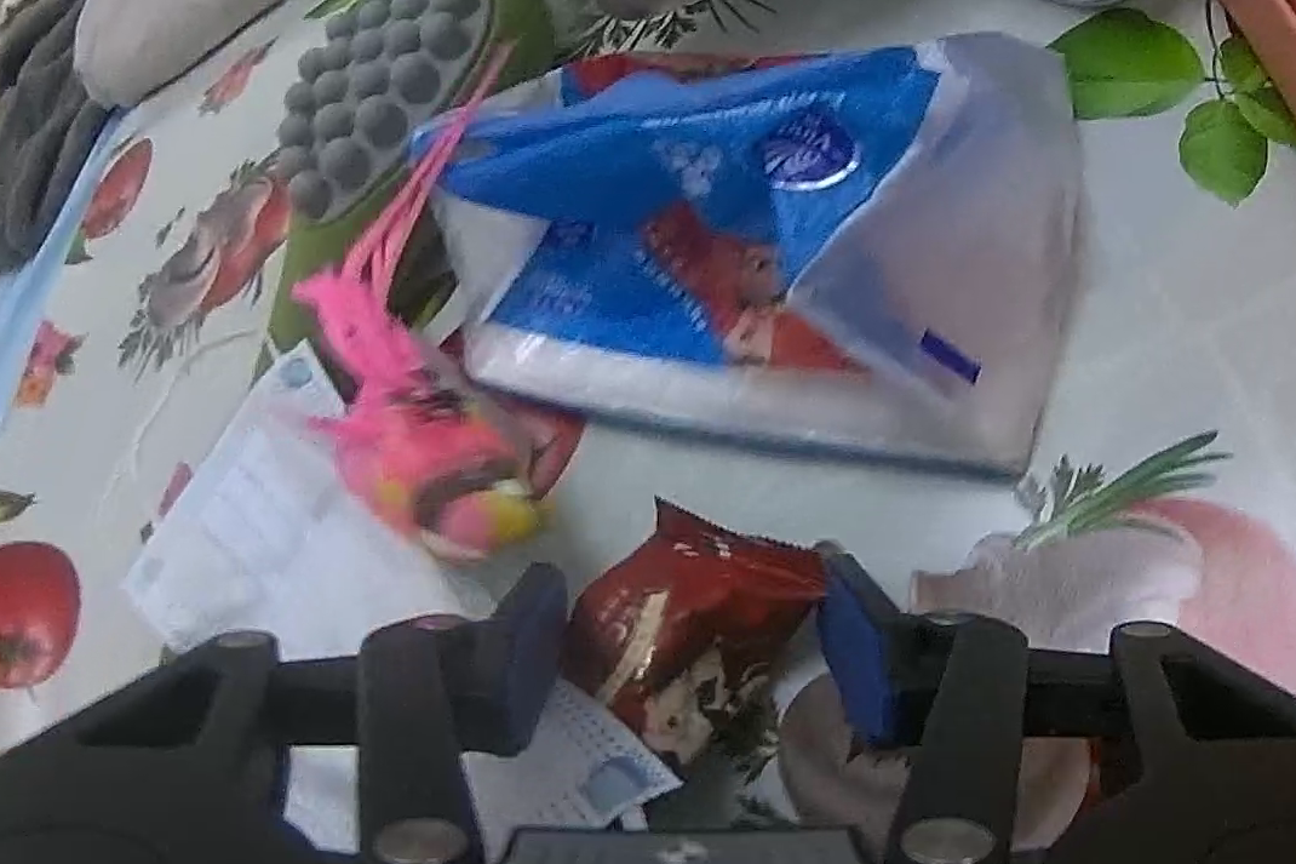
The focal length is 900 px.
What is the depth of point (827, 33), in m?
0.240
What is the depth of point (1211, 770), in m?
0.064
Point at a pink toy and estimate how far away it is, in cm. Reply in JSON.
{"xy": [431, 457], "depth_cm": 17.0}
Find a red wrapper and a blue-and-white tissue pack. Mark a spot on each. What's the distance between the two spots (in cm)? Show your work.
Red wrapper: at (686, 614), depth: about 14.2 cm
Blue-and-white tissue pack: at (795, 263), depth: about 14.4 cm
Gap in the image plane: about 5.9 cm
Depth gap = 14.4 - 14.2 = 0.2 cm
Straight-line distance = sqrt(gap in the image plane^2 + depth gap^2) = sqrt(5.9^2 + 0.2^2) = 5.9 cm
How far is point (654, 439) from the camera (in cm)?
20.8
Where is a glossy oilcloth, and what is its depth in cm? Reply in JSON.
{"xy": [1219, 299], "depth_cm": 15.8}
